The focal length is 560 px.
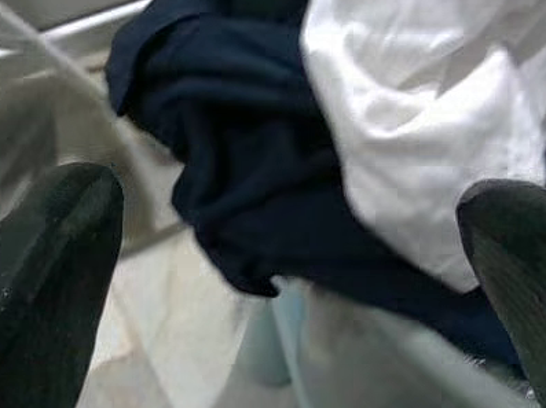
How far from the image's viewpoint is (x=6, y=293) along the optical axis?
0.062m

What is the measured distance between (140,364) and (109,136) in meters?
0.452

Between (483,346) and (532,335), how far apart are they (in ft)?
0.472

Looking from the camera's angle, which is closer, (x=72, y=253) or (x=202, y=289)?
(x=72, y=253)

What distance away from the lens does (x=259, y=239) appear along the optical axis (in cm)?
23.6

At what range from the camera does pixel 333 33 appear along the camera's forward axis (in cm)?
19.8

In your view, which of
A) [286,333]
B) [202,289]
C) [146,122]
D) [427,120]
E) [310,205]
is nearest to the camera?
[427,120]

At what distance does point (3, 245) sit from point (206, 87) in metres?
0.176

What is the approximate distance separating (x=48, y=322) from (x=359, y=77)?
146 mm

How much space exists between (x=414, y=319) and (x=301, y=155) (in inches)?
3.03

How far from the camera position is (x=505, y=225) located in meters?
0.090

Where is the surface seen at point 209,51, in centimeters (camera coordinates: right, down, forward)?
(-2.7, -6.6, 24.1)

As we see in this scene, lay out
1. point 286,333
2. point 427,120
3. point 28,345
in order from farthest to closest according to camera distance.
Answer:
point 286,333 > point 427,120 > point 28,345

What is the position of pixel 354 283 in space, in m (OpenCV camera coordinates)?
(0.032, 0.031, 0.223)

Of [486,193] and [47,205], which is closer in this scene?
[47,205]

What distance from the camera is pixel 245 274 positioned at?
0.264m

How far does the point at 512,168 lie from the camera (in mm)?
200

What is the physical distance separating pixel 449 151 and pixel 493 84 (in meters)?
0.037

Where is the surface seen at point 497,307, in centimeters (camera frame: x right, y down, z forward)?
(3.9, 1.8, 9.9)

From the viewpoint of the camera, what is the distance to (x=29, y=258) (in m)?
0.066

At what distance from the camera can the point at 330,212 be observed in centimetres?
22.1

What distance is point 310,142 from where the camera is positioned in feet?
0.746

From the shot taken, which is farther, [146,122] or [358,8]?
[146,122]
